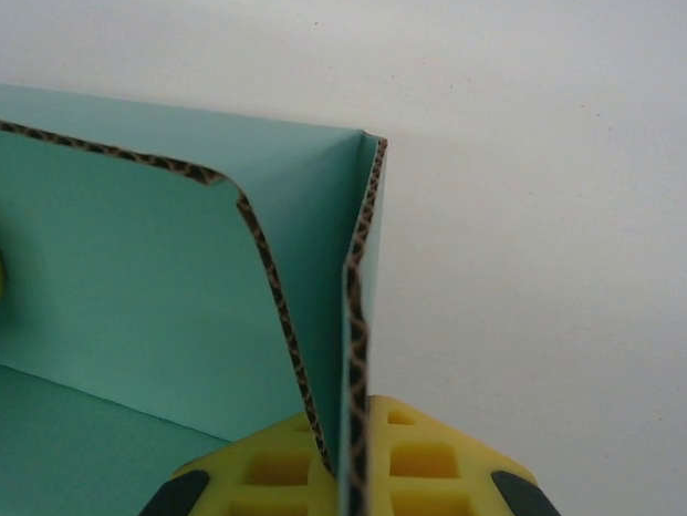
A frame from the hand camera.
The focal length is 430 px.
The spot at 555,21 lies at roughly 9 inches from the camera.
Of the spot at 492,239 and the spot at 251,50, the shallower in depth is the spot at 492,239.
Between the spot at 487,111 and the spot at 652,508, the object deeper in the scene is the spot at 487,111.
